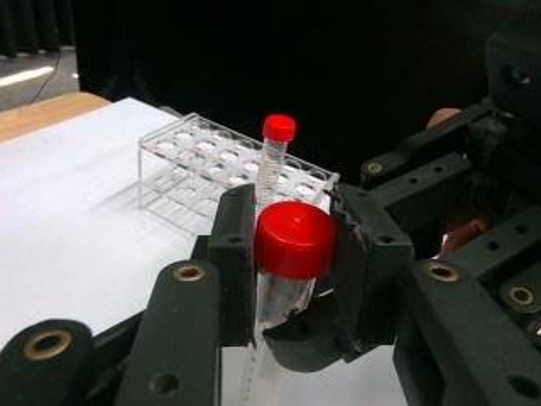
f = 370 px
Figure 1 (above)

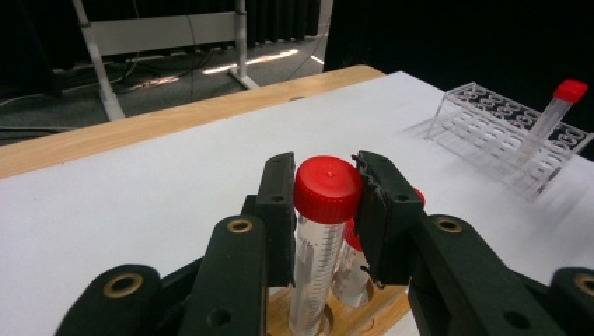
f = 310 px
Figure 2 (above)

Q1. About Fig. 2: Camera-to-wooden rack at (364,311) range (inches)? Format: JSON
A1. {"estimate_in": 6.1}

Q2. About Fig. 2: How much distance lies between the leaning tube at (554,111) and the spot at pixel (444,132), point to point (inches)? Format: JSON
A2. {"estimate_in": 5.7}

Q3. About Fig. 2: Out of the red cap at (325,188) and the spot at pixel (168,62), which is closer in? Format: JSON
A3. {"estimate": "red cap at (325,188)"}

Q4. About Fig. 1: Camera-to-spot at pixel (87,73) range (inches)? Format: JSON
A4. {"estimate_in": 53.0}

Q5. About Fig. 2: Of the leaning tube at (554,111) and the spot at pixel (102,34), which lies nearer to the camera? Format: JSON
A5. {"estimate": "leaning tube at (554,111)"}

